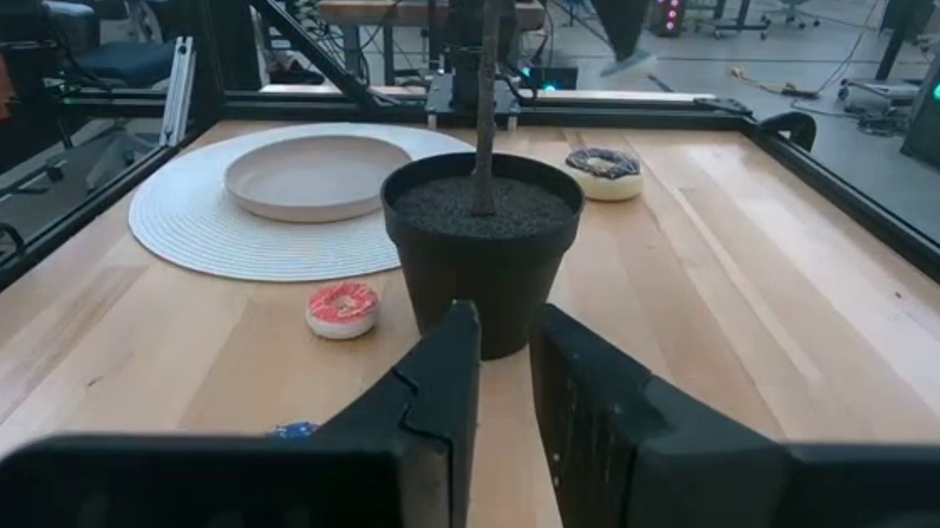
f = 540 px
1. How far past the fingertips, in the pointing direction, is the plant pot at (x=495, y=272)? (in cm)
approx. 17.2 cm
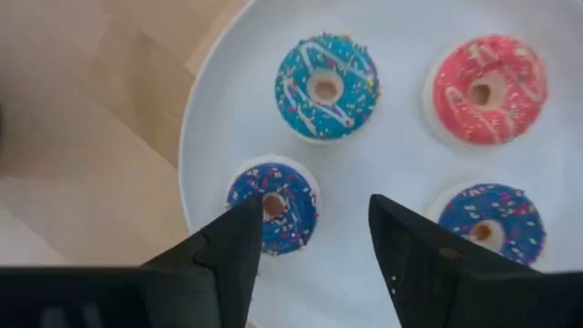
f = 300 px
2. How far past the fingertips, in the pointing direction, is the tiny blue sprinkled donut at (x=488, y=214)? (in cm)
approx. 1.3 cm
